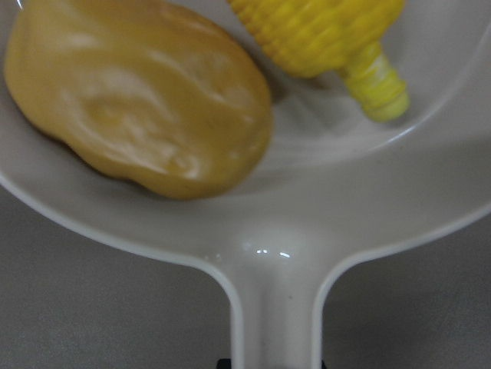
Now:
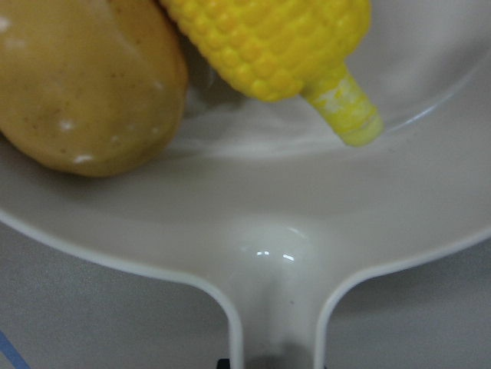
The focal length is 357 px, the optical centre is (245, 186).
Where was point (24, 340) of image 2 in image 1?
out of view
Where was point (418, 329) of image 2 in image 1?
out of view
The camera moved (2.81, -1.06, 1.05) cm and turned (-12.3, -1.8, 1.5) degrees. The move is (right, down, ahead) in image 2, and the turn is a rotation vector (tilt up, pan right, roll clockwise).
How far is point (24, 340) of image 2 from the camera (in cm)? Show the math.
Same point in image 1: out of view, so can't triangulate
Depth by eye: about 23.8 cm
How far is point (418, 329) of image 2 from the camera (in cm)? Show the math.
Same point in image 1: out of view, so can't triangulate
Depth by eye: about 26.4 cm
